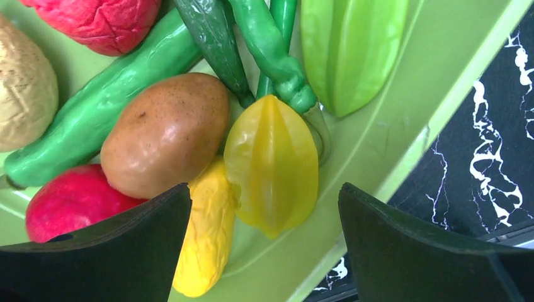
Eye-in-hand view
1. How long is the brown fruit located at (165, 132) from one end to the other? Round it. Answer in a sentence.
The maximum extent of the brown fruit located at (165, 132) is roughly 8 cm.
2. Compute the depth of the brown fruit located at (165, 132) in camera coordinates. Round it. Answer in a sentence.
The camera is separated from the brown fruit located at (165, 132) by 14 cm.
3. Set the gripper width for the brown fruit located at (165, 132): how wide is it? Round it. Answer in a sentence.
The brown fruit located at (165, 132) measures 5 cm across.
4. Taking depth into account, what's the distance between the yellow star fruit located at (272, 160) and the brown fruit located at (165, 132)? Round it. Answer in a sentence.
The distance separating the yellow star fruit located at (272, 160) and the brown fruit located at (165, 132) is roughly 6 cm.
